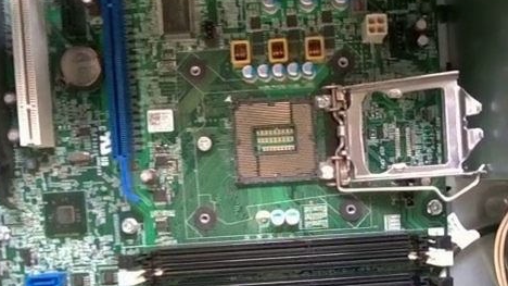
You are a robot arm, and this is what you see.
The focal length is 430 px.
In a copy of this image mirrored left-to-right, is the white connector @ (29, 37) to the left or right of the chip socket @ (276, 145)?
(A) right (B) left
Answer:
A
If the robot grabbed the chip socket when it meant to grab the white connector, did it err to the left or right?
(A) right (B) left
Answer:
A
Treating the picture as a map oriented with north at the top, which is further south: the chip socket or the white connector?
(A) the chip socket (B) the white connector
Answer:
A
